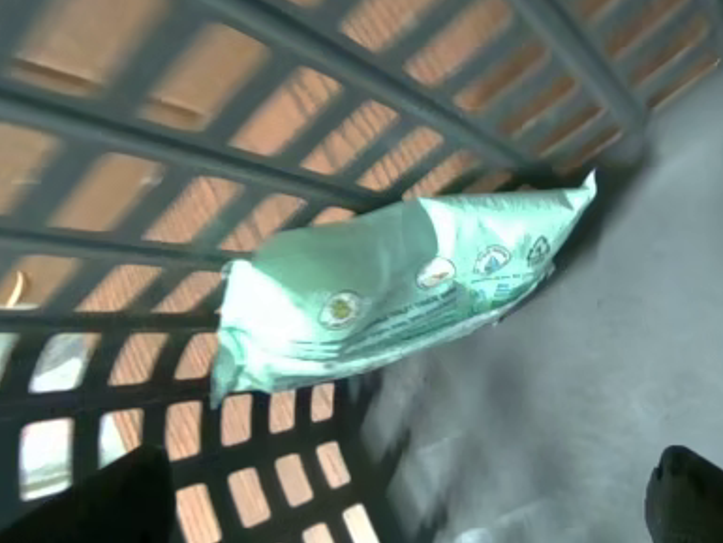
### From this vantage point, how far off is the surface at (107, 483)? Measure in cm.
~8.6 cm

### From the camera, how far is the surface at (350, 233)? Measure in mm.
~178 mm

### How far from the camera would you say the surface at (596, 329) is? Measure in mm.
~232 mm

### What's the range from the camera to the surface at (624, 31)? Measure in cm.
~15.6 cm

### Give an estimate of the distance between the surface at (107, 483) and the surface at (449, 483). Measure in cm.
~20.4 cm

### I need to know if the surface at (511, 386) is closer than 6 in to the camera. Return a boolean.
false

